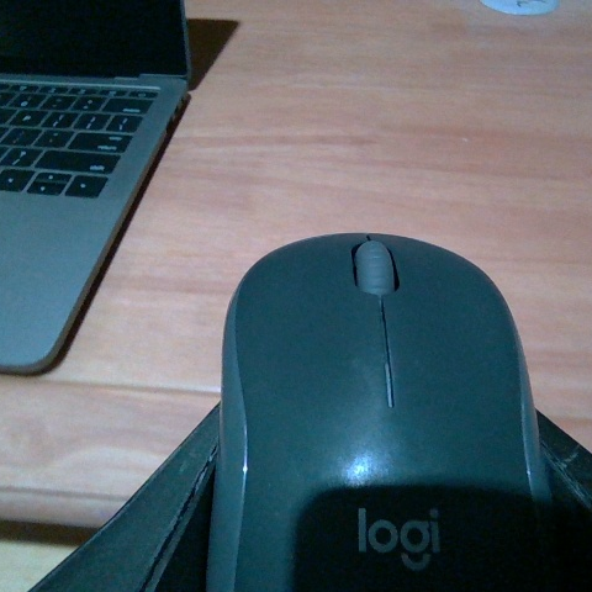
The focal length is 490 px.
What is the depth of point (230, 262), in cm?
22.3
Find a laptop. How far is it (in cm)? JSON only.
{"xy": [59, 95], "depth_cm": 29.4}
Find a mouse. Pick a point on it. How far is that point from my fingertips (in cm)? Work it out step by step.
Where the fingertips would meet: pixel (365, 412), depth ≈ 10.0 cm
Mouse: pixel (380, 463), depth ≈ 6.9 cm
Forward = object depth − fingertip depth = 6.9 − 10.0 = -3.1 cm
Right of the fingertips ≈ 0.0 cm
Down from the fingertips ≈ 0.0 cm
Distance = √(forward² + right² + down²) = √((-3.1)² + 0.0² + 0.0²) = 3.1 cm
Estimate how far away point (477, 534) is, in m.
0.066
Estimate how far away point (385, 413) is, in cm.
7.3
